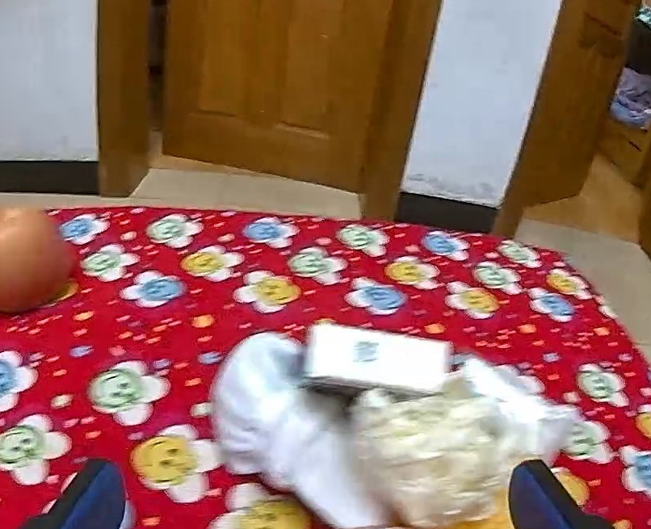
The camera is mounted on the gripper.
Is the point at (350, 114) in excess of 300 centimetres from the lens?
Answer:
no
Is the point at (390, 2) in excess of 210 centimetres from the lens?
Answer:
no
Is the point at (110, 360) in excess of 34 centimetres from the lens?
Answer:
no
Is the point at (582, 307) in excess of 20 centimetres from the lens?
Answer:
yes
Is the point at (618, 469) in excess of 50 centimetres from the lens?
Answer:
no
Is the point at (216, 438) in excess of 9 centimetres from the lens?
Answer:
yes
